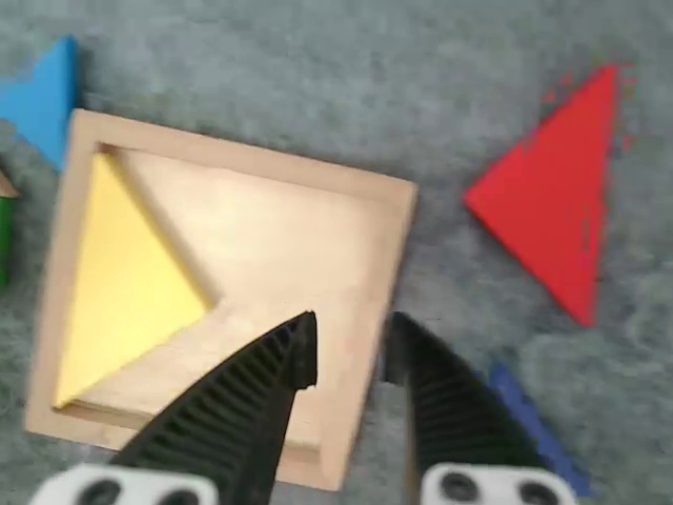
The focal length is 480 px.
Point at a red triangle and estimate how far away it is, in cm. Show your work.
Position in the image: (563, 210)
Edge pixels: (475, 181), (605, 195)
Span in pixels = sqrt((605 - 475)^2 + (195 - 181)^2) = 131 px
True span: about 4.8 cm
Depth = focal length * true span / span in pixels = 480 * 4.8 / 131 = 17.6 cm
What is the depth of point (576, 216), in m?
0.176
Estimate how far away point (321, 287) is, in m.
0.184
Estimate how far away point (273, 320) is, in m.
0.188
